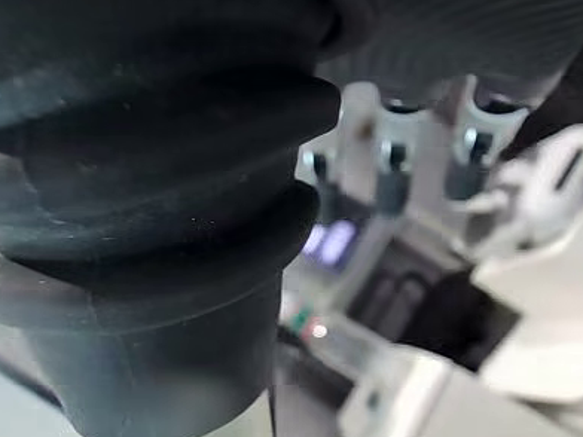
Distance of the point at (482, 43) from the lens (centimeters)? 8.5 centimeters
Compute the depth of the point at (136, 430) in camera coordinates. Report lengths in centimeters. 8.2 centimeters
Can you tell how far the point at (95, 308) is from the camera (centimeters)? 6.4 centimeters
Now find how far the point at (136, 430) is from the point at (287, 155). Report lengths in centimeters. 5.6 centimeters
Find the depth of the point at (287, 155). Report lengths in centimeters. 6.7 centimeters
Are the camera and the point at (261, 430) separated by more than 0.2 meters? no
